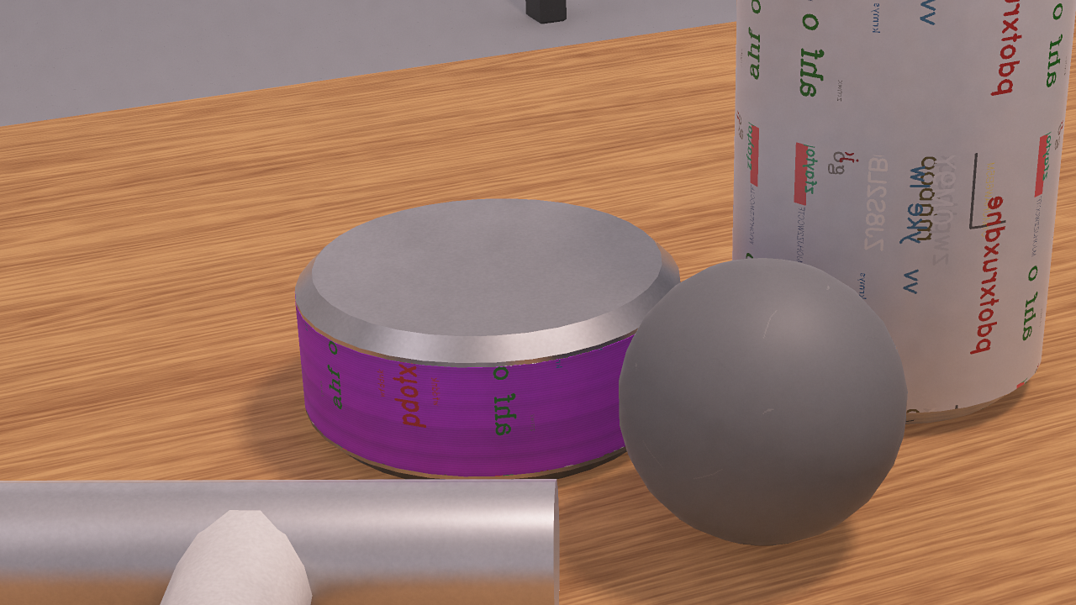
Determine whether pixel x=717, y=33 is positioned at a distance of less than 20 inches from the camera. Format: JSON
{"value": false}
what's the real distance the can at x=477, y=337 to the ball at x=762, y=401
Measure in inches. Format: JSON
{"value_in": 2.6}
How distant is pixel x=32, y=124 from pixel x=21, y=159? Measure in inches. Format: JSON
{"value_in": 1.4}
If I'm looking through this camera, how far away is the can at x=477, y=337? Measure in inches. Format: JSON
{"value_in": 13.9}
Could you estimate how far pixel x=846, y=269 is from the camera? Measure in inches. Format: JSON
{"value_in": 14.6}
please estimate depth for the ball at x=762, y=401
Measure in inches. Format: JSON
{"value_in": 12.3}
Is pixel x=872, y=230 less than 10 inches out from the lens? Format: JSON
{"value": false}
